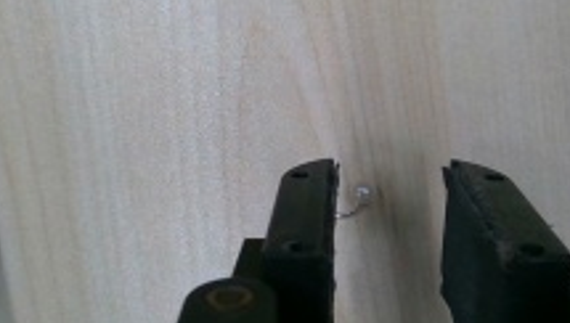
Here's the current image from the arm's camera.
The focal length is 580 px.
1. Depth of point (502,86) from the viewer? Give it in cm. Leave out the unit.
11.8
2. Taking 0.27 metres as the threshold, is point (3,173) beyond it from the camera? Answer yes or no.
no
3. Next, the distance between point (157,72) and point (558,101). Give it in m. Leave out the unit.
0.087
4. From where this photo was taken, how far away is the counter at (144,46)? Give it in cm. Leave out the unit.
13.0
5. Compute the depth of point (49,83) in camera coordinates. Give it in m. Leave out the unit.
0.135
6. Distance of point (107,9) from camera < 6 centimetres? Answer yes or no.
no
